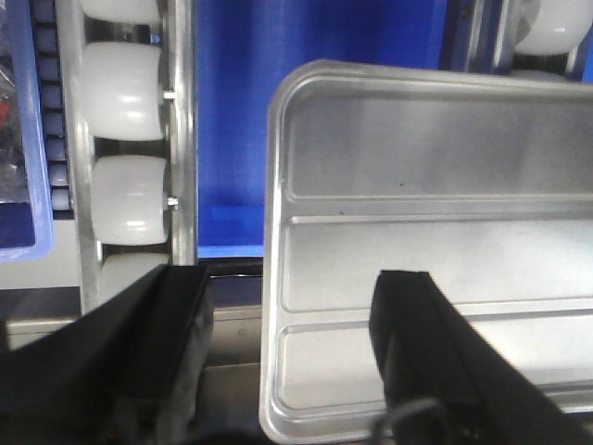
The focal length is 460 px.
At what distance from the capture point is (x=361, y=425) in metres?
0.190

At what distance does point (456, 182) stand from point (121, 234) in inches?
4.75

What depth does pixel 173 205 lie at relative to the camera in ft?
0.548

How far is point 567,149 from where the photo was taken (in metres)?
0.173

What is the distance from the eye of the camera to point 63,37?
0.150 metres

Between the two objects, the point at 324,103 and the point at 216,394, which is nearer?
the point at 324,103

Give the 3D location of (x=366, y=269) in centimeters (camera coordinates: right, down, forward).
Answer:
(3.1, 2.5, 17.4)

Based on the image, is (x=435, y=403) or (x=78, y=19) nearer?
(x=435, y=403)

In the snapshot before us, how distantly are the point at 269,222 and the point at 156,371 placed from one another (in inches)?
3.39

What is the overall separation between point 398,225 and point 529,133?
5.8 cm

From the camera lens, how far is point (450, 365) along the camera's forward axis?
0.081 m

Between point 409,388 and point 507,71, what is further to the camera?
point 507,71

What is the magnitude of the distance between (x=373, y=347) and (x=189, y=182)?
8.7 centimetres

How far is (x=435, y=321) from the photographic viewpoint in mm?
94

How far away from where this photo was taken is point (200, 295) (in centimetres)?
10.5

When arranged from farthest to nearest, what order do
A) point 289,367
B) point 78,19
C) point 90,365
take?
point 289,367
point 78,19
point 90,365

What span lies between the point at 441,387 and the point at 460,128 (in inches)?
4.39

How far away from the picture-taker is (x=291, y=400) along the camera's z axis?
185mm

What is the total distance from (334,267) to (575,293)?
0.103m

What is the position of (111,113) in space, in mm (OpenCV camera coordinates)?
(-55, -28, 147)

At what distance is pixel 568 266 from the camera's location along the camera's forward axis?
187mm

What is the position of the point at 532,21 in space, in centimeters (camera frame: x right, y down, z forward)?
(9.0, -6.6, 16.8)

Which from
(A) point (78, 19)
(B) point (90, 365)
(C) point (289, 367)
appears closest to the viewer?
(B) point (90, 365)
